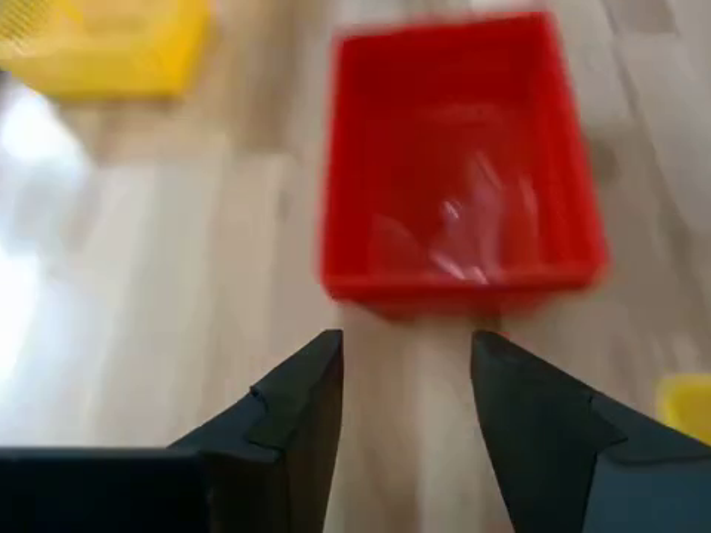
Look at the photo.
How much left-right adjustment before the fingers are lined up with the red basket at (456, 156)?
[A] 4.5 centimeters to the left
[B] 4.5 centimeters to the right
B
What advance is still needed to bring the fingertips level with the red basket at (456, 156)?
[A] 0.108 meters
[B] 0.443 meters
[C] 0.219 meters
C
